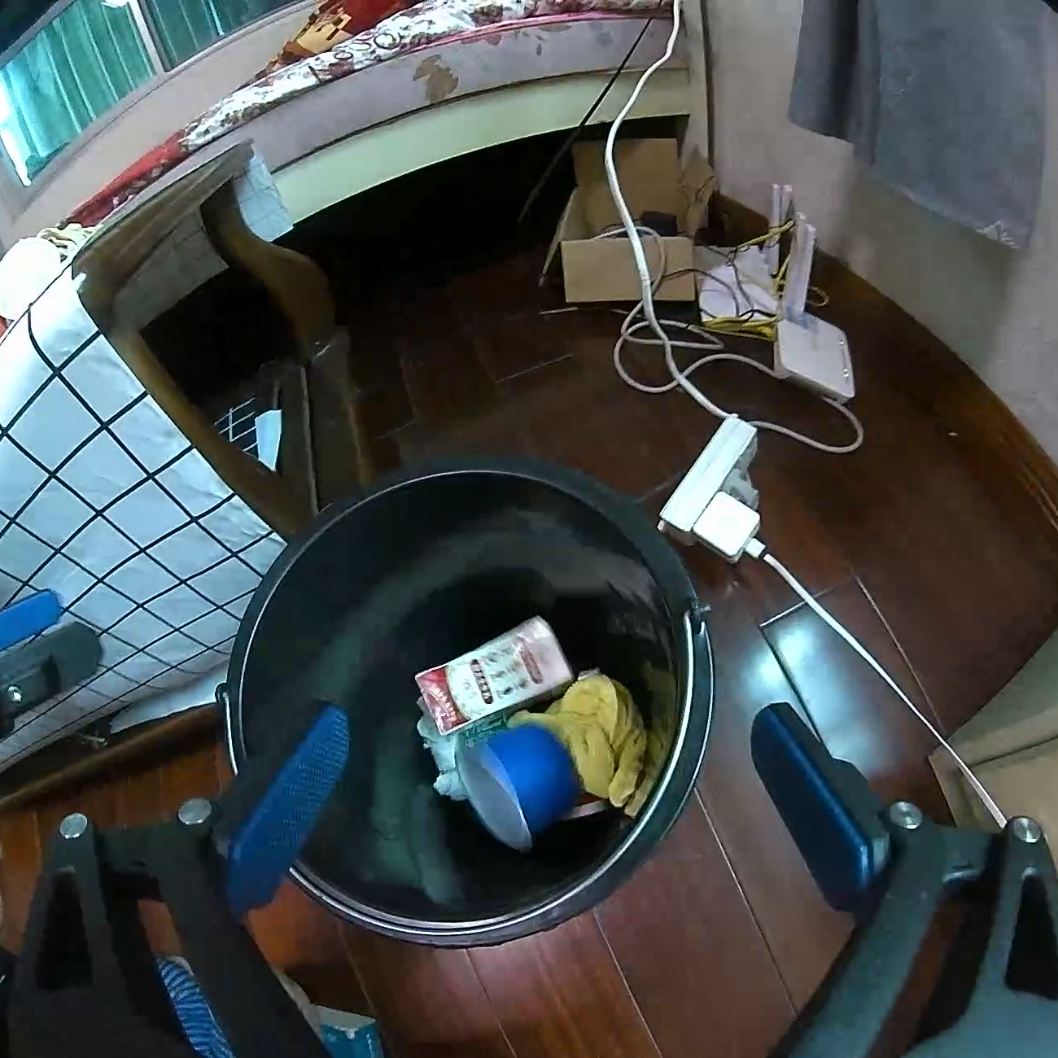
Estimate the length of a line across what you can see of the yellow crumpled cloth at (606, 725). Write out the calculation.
True size ≈ 6.0 cm
Edge pixels: (574, 764), (632, 696)
Size in pixels = √((632 − 574)² + (764 − 696)²) = 89 px
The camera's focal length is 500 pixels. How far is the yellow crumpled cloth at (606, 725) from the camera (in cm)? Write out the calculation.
Depth = focal length × true size / size in pixels = 500 × 6.0 / 89 = 33.7 cm
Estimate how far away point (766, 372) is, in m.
0.574
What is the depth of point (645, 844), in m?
0.157
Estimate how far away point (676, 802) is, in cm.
16.4
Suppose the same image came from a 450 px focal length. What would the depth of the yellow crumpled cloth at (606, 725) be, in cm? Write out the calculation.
Depth = focal length × true size / size in pixels = 450 × 6.0 / 89 = 30.3 cm
